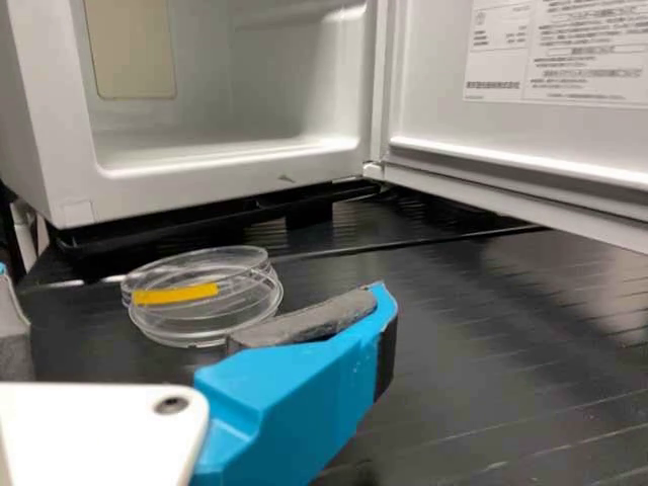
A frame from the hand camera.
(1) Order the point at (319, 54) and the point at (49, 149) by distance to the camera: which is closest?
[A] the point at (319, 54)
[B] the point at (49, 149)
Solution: [B] the point at (49, 149)
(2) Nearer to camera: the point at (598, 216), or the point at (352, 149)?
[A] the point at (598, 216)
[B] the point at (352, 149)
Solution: [A] the point at (598, 216)
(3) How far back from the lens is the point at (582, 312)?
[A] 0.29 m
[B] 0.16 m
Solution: [A] 0.29 m
